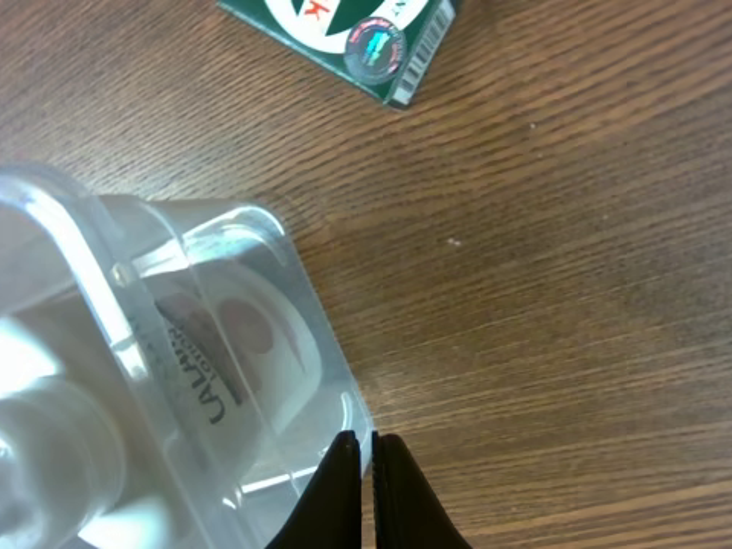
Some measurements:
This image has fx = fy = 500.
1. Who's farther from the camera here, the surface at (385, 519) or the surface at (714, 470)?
surface at (714, 470)
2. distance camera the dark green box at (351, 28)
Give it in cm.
13.9
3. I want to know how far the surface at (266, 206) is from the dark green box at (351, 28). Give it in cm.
7.3
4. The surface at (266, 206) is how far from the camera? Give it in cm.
18.6
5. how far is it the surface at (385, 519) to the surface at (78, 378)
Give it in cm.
7.0
